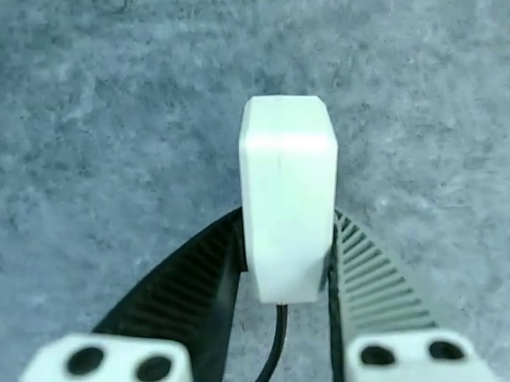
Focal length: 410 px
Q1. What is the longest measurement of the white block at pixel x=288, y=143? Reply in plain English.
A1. I'd say 5.8 centimetres.

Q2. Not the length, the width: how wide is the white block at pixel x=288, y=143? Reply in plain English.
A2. It measures about 2.2 centimetres.

